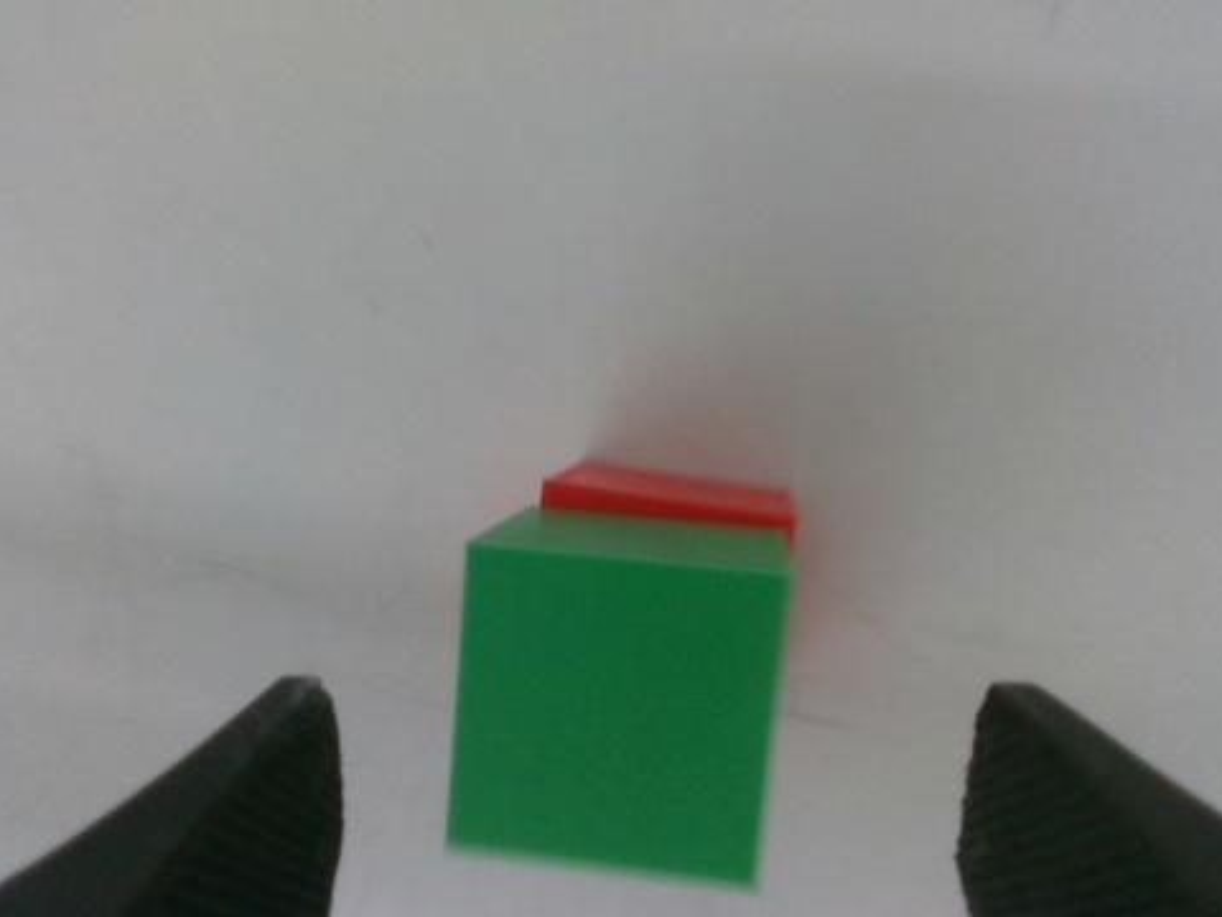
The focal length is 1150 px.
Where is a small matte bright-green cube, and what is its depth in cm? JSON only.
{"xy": [622, 607], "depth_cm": 16.1}
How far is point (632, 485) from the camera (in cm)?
24.7
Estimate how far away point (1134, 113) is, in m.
0.235
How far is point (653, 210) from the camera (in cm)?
25.0
